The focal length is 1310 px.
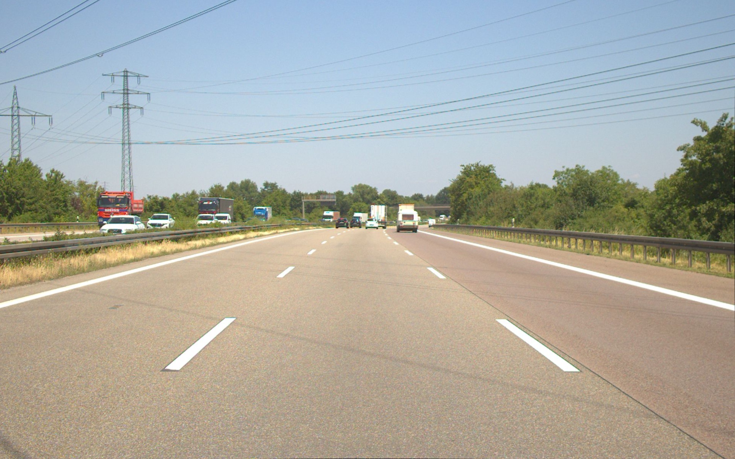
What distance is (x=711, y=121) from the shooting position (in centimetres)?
4881

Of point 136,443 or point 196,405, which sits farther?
point 196,405

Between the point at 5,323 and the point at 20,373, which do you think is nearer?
the point at 20,373

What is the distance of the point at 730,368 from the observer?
13205 millimetres

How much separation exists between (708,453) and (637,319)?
423 inches

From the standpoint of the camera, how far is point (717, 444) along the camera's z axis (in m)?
8.69

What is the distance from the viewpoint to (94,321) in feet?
59.8

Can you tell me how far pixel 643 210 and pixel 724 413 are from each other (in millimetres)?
63308

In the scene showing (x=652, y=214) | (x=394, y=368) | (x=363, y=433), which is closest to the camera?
(x=363, y=433)

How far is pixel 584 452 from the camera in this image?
836 cm

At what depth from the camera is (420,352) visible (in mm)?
14399

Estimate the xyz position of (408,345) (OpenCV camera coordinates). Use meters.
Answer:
(0.50, 1.40, 15.24)

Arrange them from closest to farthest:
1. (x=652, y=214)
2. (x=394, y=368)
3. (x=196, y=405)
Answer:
(x=196, y=405)
(x=394, y=368)
(x=652, y=214)

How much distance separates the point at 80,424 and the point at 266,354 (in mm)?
4767

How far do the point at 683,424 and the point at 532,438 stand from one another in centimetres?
138

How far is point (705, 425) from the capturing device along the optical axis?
950 cm

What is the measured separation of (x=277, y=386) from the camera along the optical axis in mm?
11620

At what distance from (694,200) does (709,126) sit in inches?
144

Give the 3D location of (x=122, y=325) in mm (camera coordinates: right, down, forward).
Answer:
(-3233, 1335, 17473)

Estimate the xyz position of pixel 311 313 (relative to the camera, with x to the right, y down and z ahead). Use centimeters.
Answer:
(-81, 132, 1983)

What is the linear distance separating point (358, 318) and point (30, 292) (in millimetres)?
8704

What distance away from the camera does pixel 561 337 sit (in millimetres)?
16209

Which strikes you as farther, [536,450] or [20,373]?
[20,373]
